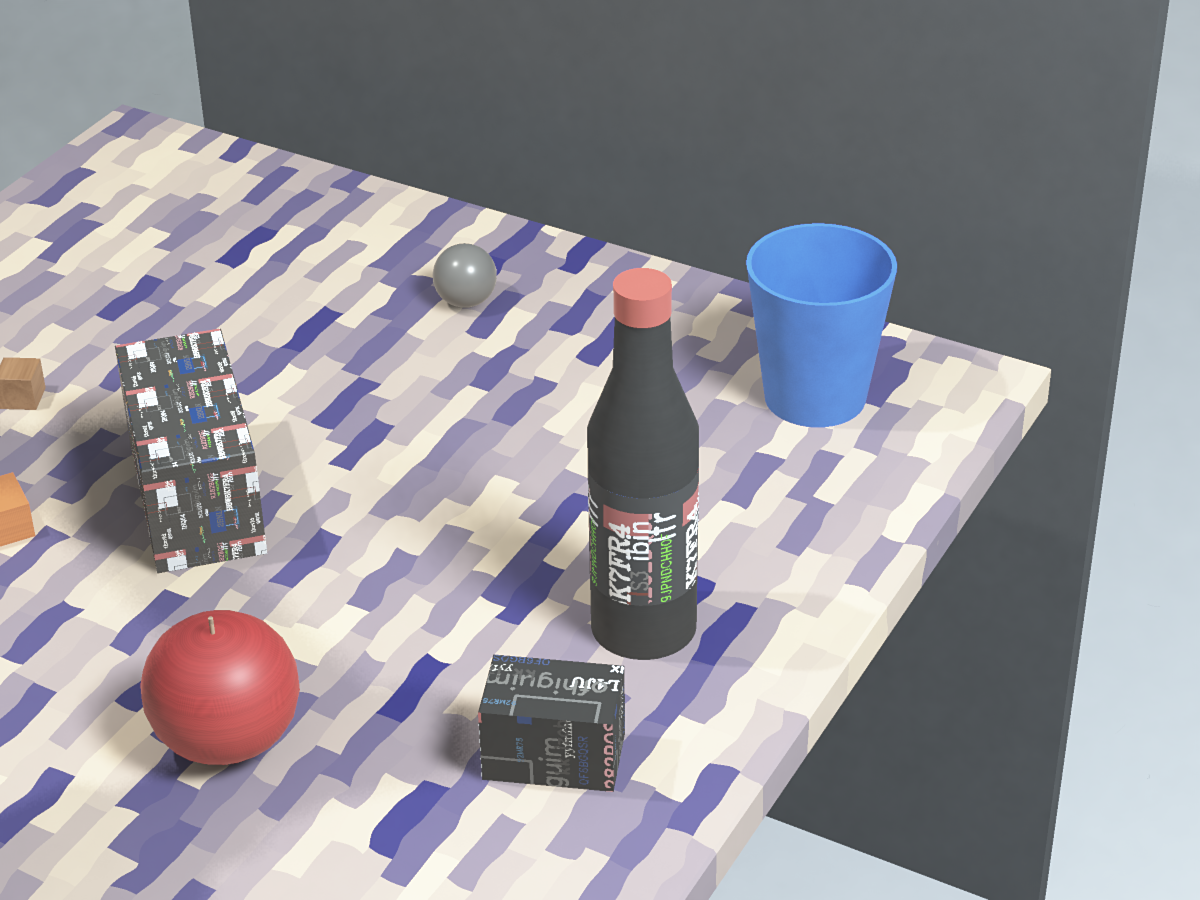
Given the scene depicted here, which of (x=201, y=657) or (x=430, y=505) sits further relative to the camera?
(x=430, y=505)

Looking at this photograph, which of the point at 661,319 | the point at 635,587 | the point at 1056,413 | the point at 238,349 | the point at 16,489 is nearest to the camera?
the point at 661,319

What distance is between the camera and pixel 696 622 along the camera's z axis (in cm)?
140.6

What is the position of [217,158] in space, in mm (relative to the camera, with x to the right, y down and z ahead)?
(-281, -214, 1829)

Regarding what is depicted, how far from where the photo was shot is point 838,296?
1576mm

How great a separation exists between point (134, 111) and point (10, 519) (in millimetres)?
513

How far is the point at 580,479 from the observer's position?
4.982ft

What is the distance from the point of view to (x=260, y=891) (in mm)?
1254

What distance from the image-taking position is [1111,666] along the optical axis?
7.519 feet

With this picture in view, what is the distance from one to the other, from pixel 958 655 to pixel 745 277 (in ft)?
1.144

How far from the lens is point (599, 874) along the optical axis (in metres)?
1.260

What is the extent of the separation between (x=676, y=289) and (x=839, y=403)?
7.32 inches

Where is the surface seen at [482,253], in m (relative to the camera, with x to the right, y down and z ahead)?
(-0.078, -0.130, 1.650)

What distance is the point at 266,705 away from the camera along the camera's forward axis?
128.9 cm

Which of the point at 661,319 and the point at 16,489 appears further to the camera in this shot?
the point at 16,489

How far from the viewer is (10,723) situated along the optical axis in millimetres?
1354

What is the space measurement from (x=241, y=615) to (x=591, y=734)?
197mm
